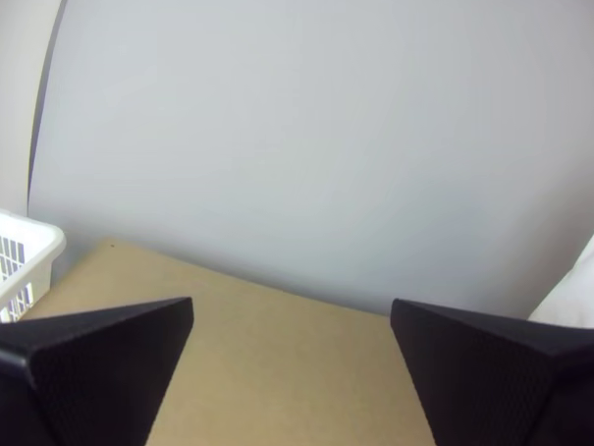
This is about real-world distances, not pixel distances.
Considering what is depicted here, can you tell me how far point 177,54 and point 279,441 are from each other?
2.359 feet

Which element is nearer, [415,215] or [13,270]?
[13,270]

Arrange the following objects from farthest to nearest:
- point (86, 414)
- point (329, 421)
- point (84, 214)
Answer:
point (84, 214), point (329, 421), point (86, 414)

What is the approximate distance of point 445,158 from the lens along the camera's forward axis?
685 millimetres

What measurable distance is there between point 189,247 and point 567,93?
1.035 metres

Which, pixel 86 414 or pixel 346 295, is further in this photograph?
pixel 346 295

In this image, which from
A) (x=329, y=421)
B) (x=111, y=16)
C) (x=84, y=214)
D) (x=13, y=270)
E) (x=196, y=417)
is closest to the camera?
(x=196, y=417)

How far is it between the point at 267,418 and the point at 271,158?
1.677 ft

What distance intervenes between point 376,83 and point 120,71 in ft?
1.871

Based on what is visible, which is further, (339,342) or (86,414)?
(339,342)

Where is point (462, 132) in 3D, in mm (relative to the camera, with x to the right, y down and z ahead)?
(366, -199, 664)

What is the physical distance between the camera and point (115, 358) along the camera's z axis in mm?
61

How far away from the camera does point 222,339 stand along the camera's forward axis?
42.6cm

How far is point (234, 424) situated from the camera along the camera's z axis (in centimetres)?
30.4

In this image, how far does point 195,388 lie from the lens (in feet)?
1.090

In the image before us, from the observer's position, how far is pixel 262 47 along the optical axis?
2.050ft

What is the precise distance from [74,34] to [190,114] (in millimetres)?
406

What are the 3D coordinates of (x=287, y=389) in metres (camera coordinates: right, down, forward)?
(-0.011, 0.203, 0.378)

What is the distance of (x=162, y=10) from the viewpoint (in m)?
0.598

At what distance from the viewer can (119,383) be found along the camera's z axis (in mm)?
61

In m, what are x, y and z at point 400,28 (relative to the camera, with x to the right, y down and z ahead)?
(0.216, -0.402, 0.598)

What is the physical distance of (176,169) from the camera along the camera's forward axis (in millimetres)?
713

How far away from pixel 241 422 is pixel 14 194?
941 mm
